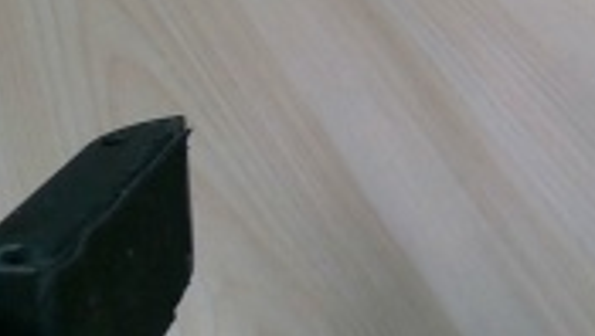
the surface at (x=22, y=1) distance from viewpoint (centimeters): 23.7
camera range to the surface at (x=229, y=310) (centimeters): 16.5
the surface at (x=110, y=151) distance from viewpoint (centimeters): 8.7
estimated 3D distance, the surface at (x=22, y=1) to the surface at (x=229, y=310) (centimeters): 13.0
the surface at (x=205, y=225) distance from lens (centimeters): 17.8
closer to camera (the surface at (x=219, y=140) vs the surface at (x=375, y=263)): surface at (x=375, y=263)
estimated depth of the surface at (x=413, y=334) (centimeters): 15.2
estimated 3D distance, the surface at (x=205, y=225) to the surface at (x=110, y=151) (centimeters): 9.2
